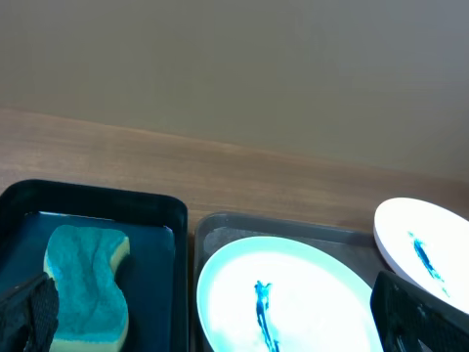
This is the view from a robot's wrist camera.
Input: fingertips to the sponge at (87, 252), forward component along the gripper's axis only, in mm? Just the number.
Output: 151
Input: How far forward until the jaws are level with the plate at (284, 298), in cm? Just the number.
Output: 16.0
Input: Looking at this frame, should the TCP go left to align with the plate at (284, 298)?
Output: No.
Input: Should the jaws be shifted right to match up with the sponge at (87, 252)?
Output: No.
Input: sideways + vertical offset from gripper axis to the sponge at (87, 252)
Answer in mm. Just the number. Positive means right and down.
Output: (-112, 111)
